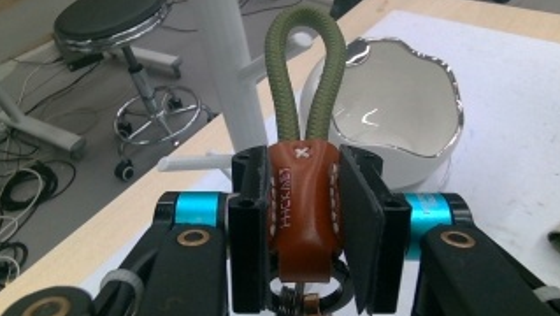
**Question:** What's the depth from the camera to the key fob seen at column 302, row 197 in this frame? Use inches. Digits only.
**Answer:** 3.5

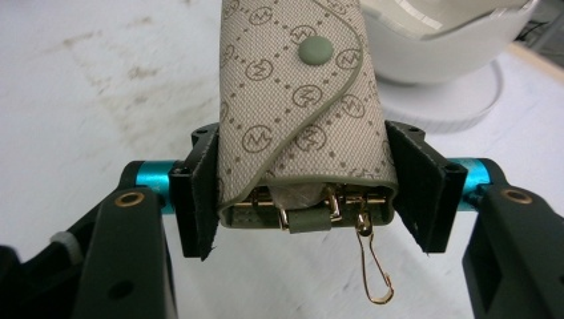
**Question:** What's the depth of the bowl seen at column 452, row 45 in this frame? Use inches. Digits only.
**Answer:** 6.8

